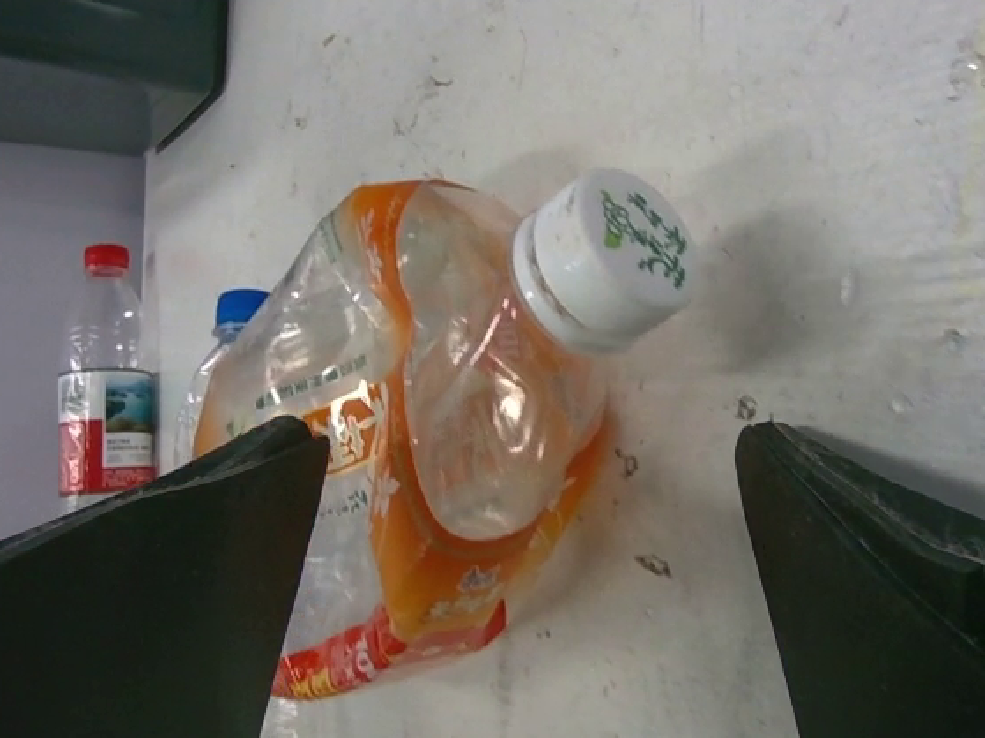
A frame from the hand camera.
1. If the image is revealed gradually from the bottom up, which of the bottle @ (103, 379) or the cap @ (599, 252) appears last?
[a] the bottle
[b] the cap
b
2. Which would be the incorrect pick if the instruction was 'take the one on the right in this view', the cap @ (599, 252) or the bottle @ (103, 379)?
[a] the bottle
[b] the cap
a
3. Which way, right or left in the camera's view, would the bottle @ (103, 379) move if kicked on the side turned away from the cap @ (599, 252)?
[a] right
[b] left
a
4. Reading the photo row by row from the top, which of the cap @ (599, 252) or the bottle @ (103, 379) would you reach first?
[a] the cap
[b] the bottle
a
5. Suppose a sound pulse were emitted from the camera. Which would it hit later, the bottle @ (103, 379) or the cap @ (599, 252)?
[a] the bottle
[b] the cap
a
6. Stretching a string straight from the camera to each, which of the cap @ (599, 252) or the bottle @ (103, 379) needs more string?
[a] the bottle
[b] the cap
a
